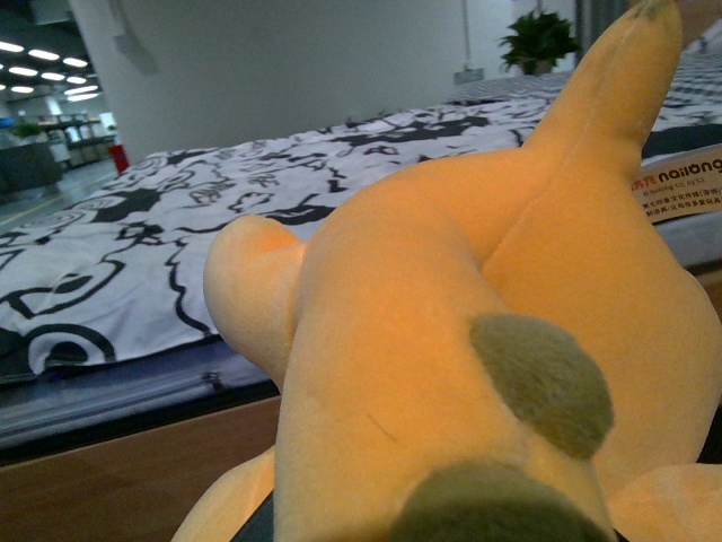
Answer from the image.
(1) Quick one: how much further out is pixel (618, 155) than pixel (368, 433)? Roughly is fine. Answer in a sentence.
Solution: Depth-wise, pixel (618, 155) exceeds pixel (368, 433) by 8 cm.
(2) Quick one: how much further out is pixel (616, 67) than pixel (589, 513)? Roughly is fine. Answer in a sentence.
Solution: Depth-wise, pixel (616, 67) exceeds pixel (589, 513) by 8 cm.
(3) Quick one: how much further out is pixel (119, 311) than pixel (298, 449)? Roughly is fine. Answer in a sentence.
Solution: Depth-wise, pixel (119, 311) exceeds pixel (298, 449) by 29 cm.
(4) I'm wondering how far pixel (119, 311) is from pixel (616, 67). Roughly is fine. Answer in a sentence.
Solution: The distance separating pixel (616, 67) and pixel (119, 311) is roughly 38 cm.
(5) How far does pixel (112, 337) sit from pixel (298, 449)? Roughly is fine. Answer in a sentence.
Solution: A straight line from pixel (298, 449) to pixel (112, 337) would be 33 cm long.
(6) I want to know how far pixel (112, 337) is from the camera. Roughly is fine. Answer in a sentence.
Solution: Pixel (112, 337) is at a depth of 35 cm.
